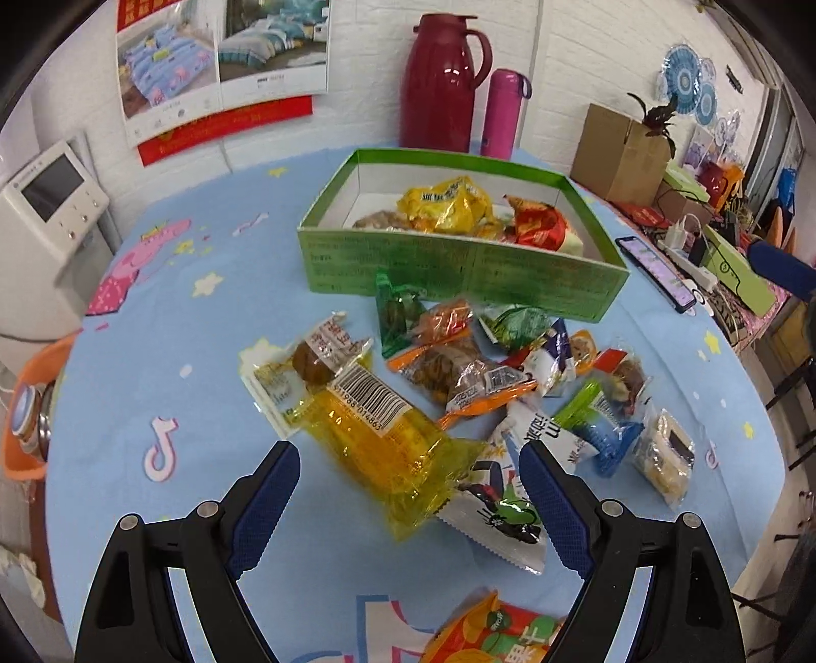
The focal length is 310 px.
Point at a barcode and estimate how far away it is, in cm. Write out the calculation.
Pixel: (370, 397)
Edges: (355, 412), (382, 382)
Apparent span = √((382 - 355)² + (412 - 382)²) = 40 px
Real span ≈ 2.2 cm
Distance = focal length · real span / apparent span = 310 · 2.2 / 40 = 17.1 cm
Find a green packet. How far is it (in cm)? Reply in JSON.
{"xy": [511, 325], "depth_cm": 21.6}
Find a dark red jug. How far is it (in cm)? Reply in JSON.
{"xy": [423, 113], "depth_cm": 42.2}
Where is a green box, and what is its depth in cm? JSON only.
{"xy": [344, 258], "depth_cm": 24.0}
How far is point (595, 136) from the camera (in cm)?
56.4
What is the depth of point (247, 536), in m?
0.065
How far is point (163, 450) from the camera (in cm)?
18.2
